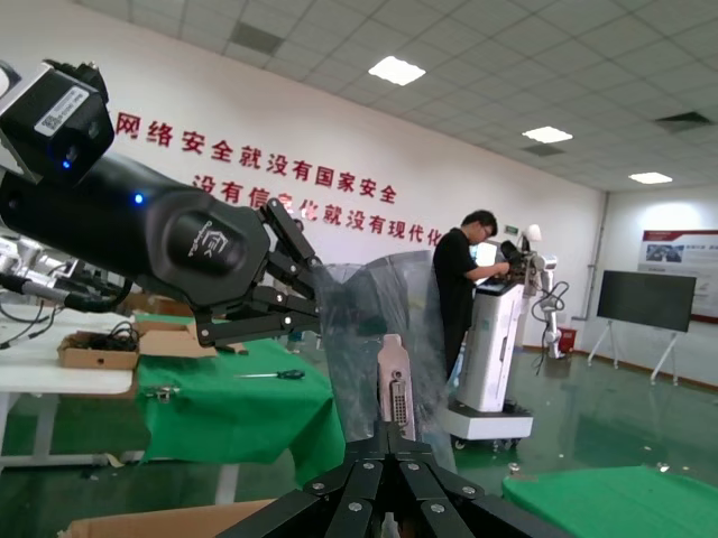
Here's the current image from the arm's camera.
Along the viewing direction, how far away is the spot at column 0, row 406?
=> About 1084 mm.
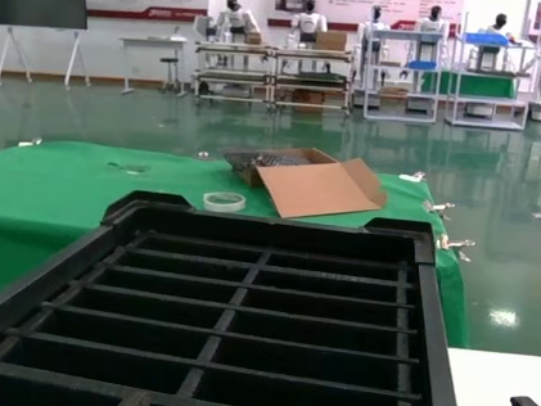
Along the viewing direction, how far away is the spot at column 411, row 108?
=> About 5863 mm.
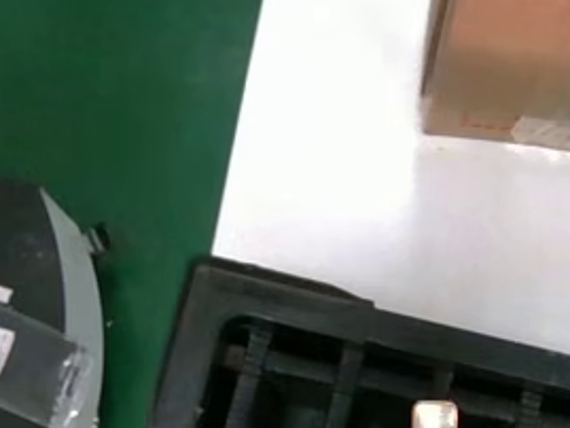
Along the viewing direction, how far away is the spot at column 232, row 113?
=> About 1273 mm.
